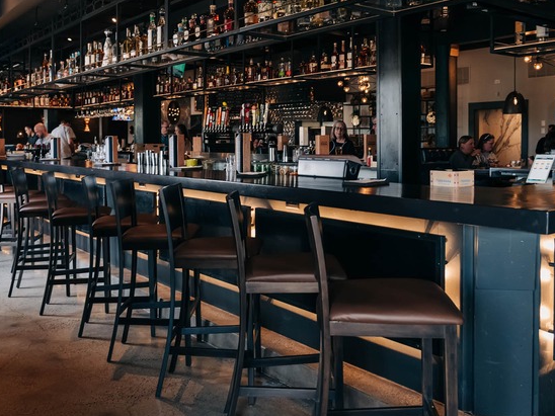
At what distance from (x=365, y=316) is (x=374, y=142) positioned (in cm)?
671

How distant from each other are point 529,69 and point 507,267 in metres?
10.7

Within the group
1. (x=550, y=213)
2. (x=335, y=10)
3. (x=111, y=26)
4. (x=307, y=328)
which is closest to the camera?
(x=550, y=213)

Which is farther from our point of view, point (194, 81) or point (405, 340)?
point (194, 81)

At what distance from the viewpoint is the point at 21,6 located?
8.61 metres

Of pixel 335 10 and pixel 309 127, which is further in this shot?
pixel 309 127

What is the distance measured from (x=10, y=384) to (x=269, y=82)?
19.5 feet

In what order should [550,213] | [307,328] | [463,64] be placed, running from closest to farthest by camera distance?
[550,213]
[307,328]
[463,64]

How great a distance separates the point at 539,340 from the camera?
2475 mm

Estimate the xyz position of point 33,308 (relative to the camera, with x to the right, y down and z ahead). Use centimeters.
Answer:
(-184, 76, 459)

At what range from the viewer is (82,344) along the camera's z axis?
12.3 ft

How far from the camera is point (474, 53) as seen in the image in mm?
12637

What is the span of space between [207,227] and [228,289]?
18.6 inches

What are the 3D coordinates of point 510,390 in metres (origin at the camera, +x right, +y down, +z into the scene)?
(0.93, 0.73, 2.51)

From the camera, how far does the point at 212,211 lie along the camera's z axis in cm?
416

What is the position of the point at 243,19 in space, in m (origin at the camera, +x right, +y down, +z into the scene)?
(-0.25, -1.40, 4.59)

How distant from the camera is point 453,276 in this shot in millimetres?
2615

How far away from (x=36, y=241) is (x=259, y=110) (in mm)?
4216

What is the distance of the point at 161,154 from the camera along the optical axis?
5.29 metres

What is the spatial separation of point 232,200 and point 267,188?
0.83 metres

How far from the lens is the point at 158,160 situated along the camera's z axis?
5.38 metres

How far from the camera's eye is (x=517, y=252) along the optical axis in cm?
245

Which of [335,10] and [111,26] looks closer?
[335,10]
